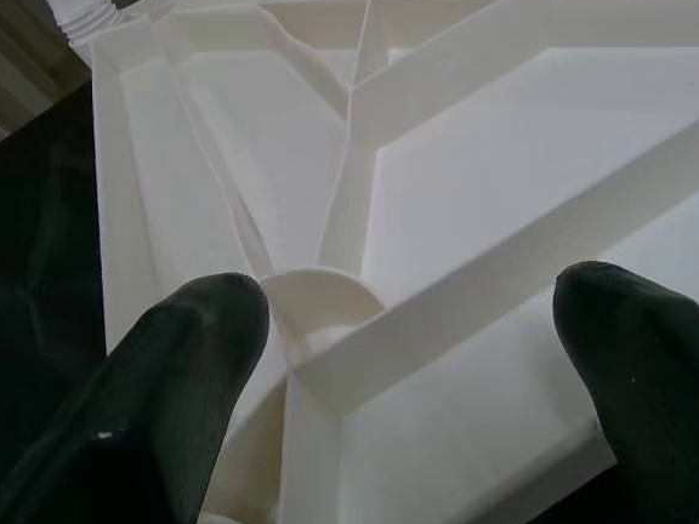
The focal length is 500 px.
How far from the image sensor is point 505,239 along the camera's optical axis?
12.1cm

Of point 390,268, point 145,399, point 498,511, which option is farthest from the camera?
point 390,268

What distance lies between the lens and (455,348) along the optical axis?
0.128 meters

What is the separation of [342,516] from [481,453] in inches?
1.36

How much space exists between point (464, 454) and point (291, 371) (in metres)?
0.044

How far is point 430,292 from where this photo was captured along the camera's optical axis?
0.122 metres

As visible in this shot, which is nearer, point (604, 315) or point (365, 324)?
point (604, 315)

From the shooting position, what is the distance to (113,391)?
0.204 ft

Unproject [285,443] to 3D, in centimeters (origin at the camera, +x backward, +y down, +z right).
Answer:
(-10.8, 4.0, -1.4)

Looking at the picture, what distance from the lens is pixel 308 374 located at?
11.9cm

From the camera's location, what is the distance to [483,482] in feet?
0.346

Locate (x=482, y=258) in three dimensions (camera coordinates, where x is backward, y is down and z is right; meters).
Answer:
(-0.122, -0.001, 0.033)

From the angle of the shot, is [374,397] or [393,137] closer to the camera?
[374,397]

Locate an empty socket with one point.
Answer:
(322, 298)

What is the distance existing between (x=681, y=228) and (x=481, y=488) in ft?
0.274

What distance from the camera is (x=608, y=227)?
0.125m

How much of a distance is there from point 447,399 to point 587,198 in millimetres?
62

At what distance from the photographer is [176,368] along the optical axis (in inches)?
2.68
